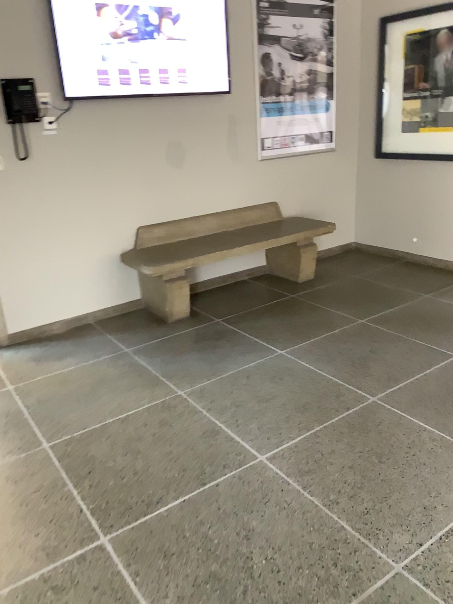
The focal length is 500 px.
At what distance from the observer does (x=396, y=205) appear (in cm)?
452

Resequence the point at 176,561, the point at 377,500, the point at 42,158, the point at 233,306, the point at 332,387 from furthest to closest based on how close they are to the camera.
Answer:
the point at 233,306 > the point at 42,158 > the point at 332,387 > the point at 377,500 > the point at 176,561

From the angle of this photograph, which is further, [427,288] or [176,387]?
[427,288]

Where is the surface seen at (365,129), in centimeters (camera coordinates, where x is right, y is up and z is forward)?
(127, 150, 458)

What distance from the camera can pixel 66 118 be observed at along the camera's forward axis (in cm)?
322

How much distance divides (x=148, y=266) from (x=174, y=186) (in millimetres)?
737

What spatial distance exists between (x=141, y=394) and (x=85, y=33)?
87.5 inches

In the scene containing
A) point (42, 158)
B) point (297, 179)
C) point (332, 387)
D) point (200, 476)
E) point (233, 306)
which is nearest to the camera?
point (200, 476)

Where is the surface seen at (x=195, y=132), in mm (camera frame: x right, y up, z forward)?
(-223, 1228, 3795)

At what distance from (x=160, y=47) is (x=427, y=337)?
2571 millimetres

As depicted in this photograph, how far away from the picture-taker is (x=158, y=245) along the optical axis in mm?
3635

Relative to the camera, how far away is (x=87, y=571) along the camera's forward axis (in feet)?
5.26

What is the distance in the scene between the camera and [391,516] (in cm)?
174

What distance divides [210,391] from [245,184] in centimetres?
212

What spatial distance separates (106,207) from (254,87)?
154 cm

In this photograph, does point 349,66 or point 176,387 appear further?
point 349,66

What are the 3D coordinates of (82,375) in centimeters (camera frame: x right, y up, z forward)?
(-81, -45, 286)

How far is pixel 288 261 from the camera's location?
414 centimetres

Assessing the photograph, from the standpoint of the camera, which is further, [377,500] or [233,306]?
[233,306]

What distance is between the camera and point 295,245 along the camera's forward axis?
4.04 meters

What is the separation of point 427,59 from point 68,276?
10.5 feet

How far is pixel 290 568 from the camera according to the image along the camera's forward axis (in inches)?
62.2

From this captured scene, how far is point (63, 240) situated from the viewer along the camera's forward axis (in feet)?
11.2
